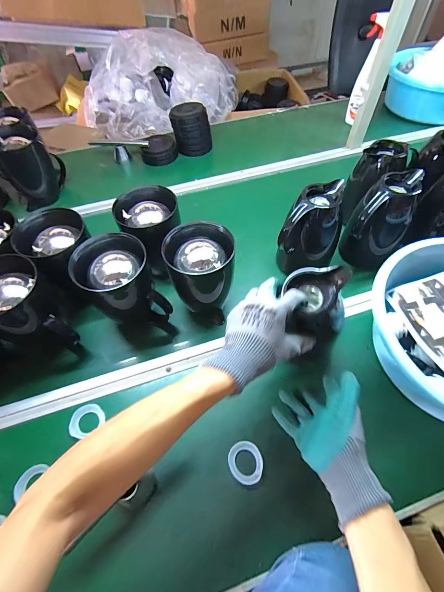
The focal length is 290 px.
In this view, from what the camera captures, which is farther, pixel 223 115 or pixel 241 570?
pixel 223 115

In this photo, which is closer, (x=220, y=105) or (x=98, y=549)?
(x=98, y=549)

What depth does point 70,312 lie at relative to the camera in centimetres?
64.2

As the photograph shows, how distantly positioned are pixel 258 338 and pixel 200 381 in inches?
3.58

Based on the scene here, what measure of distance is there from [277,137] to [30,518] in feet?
3.77

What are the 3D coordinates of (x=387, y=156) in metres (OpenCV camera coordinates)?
(0.379, -0.319, 0.663)

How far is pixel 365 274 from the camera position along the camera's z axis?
689 millimetres

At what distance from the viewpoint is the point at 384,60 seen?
797 mm

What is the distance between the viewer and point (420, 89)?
3.510 feet

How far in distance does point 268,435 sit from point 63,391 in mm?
391

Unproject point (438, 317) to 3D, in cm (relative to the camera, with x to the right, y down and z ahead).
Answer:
(40.4, 4.1, 53.9)

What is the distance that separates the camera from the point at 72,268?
506 millimetres

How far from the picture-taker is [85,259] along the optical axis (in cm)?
51.9

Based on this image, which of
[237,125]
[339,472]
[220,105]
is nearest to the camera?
[339,472]

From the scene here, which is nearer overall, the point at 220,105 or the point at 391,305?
the point at 391,305

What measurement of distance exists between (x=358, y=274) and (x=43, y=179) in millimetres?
888

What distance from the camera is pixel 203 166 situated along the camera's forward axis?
1.07m

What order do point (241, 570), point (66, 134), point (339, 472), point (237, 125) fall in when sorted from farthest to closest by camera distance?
point (66, 134), point (237, 125), point (241, 570), point (339, 472)

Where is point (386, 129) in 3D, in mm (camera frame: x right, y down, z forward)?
(705, -715, 1243)

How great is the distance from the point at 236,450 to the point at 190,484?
9.2 cm

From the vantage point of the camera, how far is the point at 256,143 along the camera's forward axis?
1044 millimetres

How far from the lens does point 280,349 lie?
382 mm

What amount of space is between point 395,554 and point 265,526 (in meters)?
0.23
